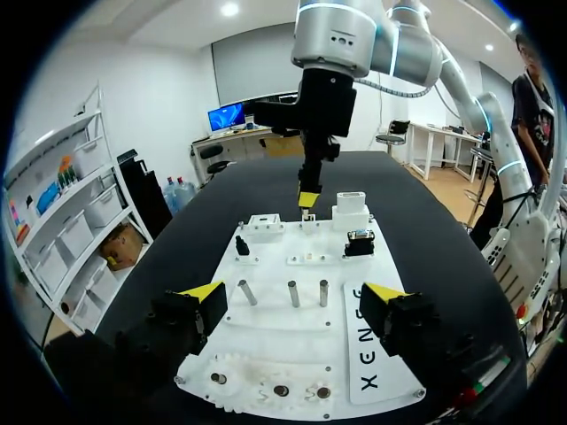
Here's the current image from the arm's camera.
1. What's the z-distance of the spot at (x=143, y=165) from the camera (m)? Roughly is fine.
1.3
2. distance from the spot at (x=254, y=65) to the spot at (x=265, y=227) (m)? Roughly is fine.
3.3
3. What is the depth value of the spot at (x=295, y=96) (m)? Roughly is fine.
2.5
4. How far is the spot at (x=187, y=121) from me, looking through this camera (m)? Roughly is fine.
2.1
